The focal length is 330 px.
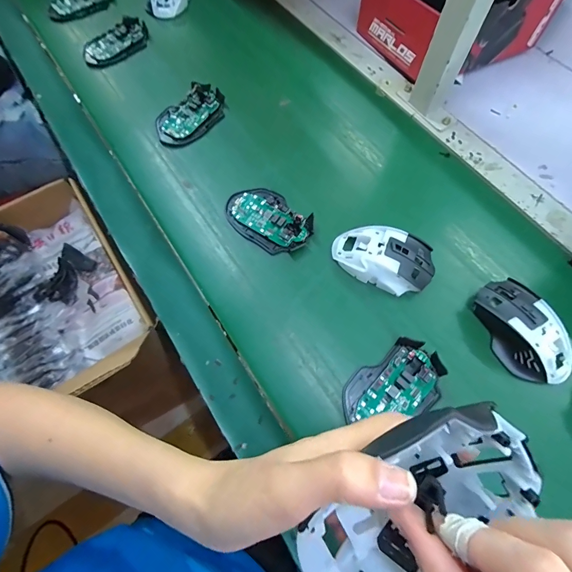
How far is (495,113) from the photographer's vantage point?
50.5 cm

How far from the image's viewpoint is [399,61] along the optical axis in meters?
0.527

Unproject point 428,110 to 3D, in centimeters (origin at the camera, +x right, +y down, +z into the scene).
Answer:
(21.0, -25.7, 49.0)

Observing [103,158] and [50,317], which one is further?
[50,317]

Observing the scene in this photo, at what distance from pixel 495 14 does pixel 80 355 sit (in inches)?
31.81

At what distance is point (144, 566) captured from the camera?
0.830 ft

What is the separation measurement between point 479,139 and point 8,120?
843 millimetres

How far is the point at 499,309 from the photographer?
13.84 inches

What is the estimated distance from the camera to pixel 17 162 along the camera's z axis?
69.0cm

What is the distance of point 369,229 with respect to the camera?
0.385 metres

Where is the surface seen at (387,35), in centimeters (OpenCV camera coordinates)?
(16.0, -39.6, 52.7)

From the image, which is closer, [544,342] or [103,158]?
[544,342]

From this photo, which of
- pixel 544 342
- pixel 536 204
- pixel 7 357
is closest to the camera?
pixel 544 342

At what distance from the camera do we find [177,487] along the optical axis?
174 millimetres

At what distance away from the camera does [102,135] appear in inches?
19.06

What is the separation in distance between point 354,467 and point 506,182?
1.534 ft

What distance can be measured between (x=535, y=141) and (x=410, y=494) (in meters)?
0.555

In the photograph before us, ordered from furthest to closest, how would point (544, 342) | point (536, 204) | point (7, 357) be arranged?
1. point (7, 357)
2. point (536, 204)
3. point (544, 342)

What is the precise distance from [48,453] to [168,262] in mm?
240

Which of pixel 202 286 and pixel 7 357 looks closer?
pixel 202 286

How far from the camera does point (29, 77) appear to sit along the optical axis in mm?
518

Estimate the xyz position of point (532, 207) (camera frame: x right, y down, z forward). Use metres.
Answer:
(0.321, -0.102, 0.436)
